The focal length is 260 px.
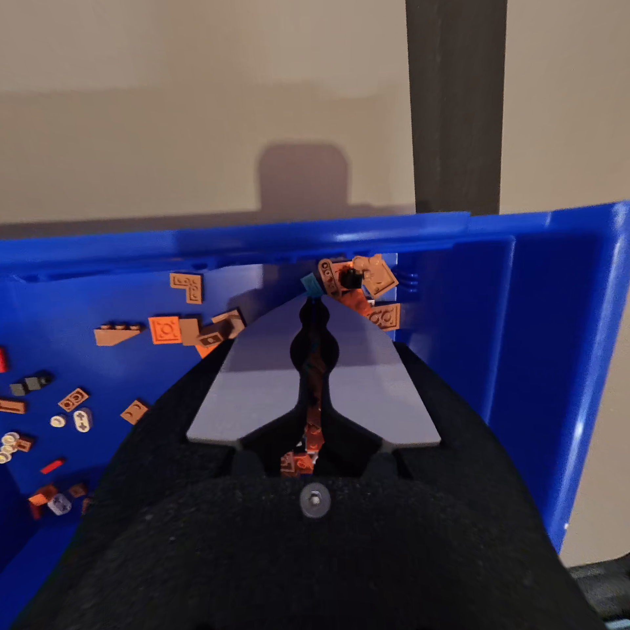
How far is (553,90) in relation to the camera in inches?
5.31

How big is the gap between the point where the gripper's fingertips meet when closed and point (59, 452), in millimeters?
198

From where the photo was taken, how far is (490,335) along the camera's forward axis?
0.293 feet

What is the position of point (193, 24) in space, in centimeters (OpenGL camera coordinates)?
(-5.5, 13.3, -12.0)

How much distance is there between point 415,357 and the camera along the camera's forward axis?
0.091 m

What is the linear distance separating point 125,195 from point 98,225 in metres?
0.023

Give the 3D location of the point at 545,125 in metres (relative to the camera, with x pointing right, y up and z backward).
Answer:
(0.121, 0.100, -0.139)

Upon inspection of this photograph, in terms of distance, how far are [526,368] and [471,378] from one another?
0.026 m

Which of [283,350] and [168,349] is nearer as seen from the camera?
[283,350]

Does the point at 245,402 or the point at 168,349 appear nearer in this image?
the point at 245,402

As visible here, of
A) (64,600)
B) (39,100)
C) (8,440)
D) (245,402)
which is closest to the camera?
(64,600)

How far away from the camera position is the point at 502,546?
45mm

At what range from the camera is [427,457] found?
62 mm

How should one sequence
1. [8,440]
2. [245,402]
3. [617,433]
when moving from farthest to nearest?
[617,433] > [8,440] > [245,402]

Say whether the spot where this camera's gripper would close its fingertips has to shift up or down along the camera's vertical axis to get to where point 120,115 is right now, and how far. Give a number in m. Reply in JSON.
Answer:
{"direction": "up", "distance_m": 0.089}

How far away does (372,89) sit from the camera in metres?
0.131

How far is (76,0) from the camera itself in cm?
11.6

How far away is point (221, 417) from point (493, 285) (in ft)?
0.301

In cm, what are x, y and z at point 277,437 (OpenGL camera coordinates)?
(-1.0, -3.2, -7.0)

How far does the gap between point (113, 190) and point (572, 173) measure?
0.248 metres

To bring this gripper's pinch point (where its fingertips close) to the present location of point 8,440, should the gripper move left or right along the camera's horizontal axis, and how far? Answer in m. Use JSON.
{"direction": "left", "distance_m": 0.193}

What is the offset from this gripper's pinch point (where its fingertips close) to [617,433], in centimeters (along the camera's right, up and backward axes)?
(23.0, -9.8, -5.6)

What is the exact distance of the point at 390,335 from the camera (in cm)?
16.4

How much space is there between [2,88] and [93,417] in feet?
0.584

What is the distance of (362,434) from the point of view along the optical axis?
6.6 cm

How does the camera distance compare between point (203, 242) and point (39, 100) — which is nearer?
point (203, 242)
